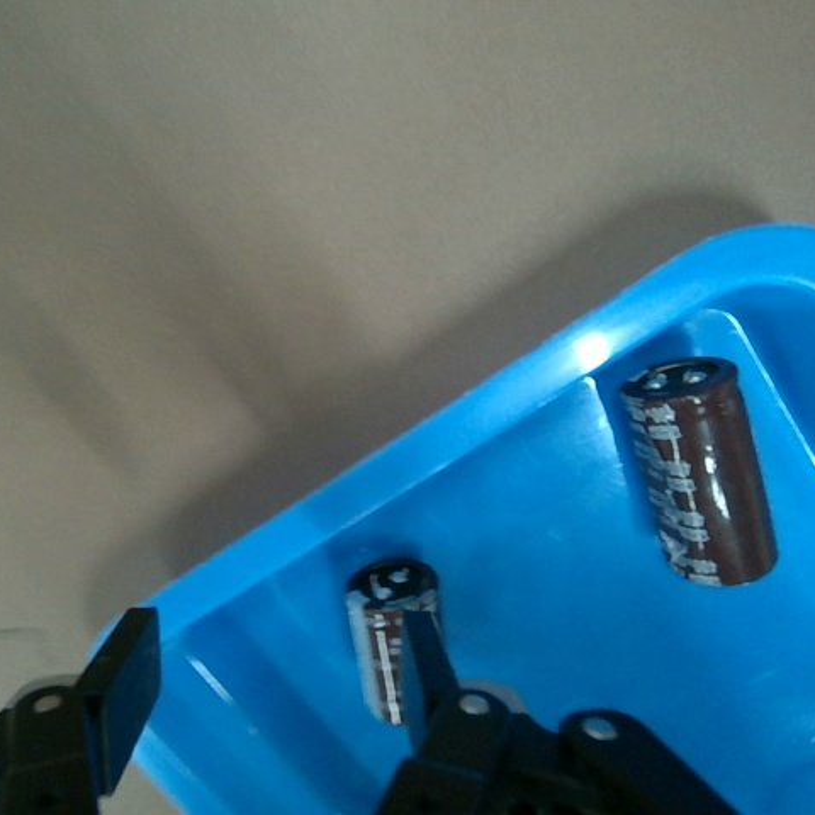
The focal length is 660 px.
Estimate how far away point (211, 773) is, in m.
0.233
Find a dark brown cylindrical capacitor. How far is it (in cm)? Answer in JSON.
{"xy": [685, 406], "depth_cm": 17.1}
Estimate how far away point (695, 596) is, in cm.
22.0
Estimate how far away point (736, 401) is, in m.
0.171
